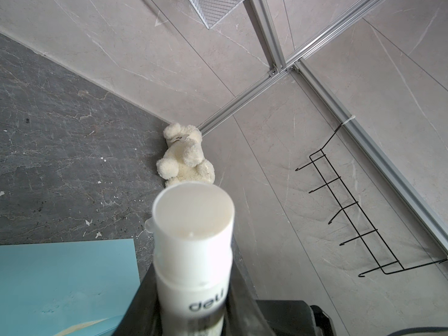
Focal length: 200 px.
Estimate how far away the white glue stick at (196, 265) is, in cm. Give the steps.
Physical size: about 2.2 cm
Edges: (154, 265), (231, 265)
Apparent size = 231 - 154 = 77 px
Depth = focal length * physical size / apparent size = 200 * 2.2 / 77 = 5.7 cm
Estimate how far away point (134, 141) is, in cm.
51.9
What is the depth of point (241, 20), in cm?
56.1
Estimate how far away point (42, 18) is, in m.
0.396
